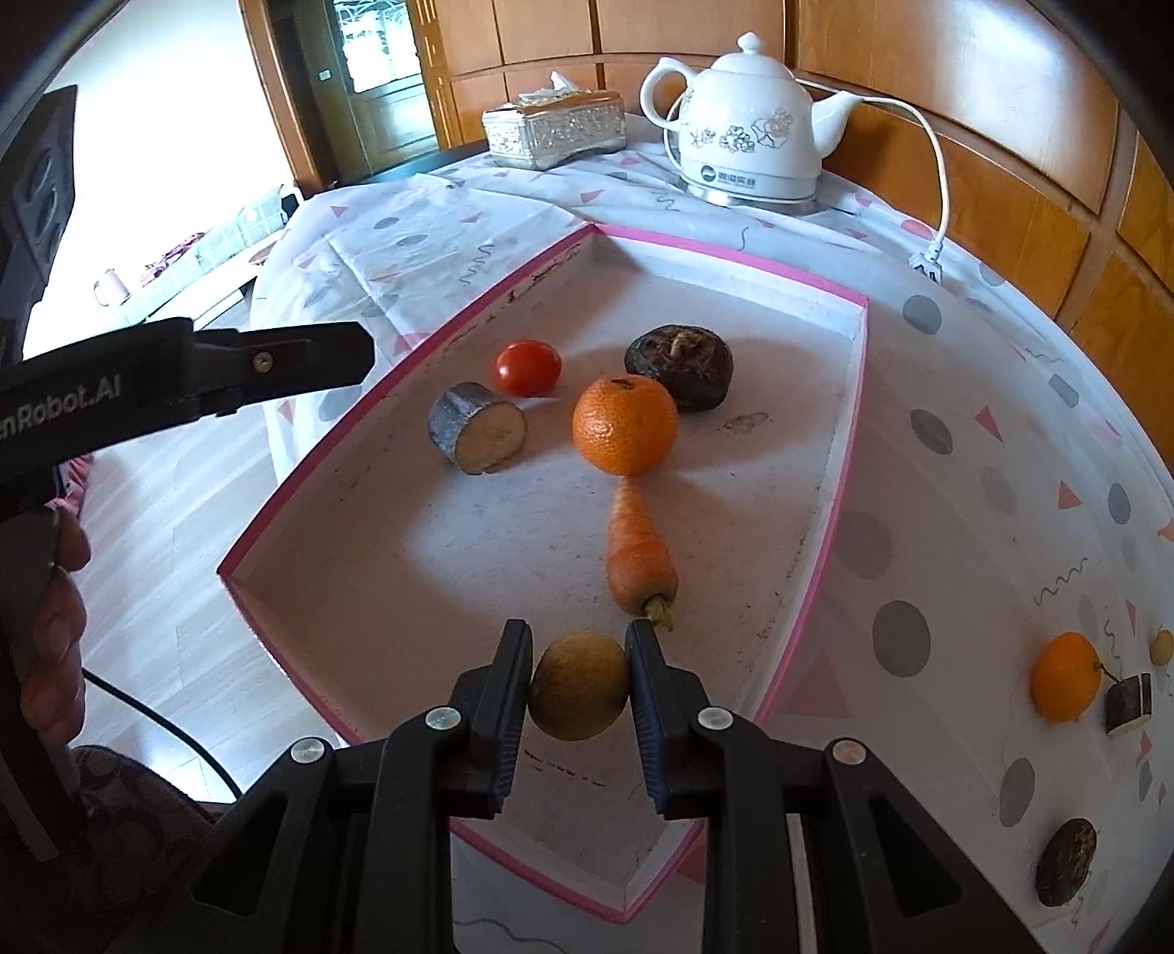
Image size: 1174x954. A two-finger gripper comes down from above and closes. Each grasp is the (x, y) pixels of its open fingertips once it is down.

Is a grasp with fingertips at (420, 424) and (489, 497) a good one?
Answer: Yes

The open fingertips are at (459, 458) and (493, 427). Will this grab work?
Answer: No

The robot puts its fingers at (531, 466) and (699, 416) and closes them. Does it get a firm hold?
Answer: Yes

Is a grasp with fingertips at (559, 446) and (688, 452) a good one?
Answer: Yes

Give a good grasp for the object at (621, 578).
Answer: [[616, 635], [685, 426]]

